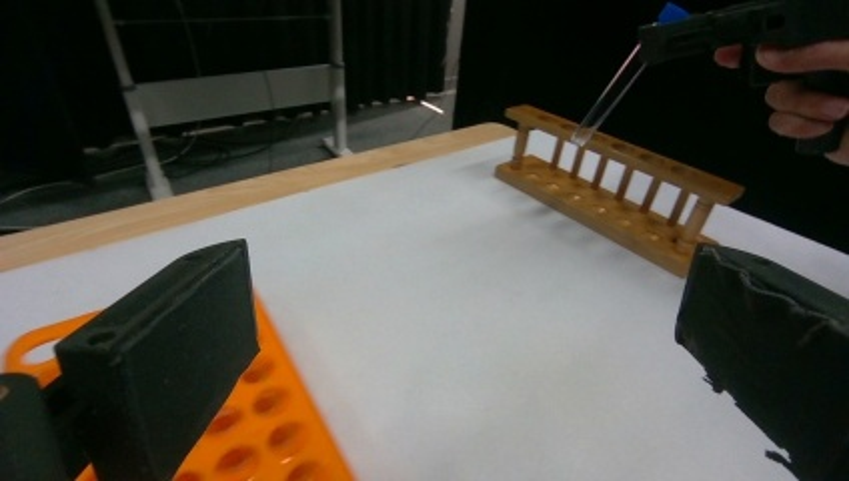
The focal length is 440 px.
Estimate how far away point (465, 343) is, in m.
0.315
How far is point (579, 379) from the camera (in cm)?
29.5
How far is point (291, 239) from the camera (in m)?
0.403
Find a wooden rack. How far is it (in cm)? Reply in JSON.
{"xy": [653, 235], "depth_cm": 42.5}
